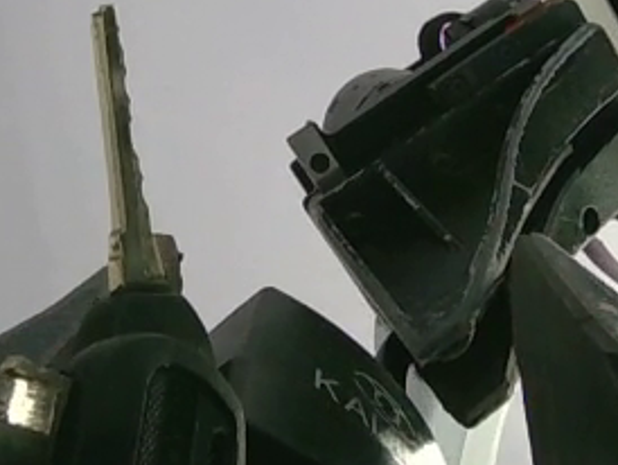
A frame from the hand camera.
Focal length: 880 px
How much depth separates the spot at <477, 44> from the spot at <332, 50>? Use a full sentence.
Relative to the spot at <477, 44>, the spot at <332, 50> is further back by 48.9 centimeters.
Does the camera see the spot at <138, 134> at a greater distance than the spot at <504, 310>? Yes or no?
Yes.
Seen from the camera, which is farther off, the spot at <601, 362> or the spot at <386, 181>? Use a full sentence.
From the camera's viewpoint, the farther of the spot at <601, 362> and the spot at <386, 181> is the spot at <386, 181>.
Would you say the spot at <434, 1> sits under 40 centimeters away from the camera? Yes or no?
No.
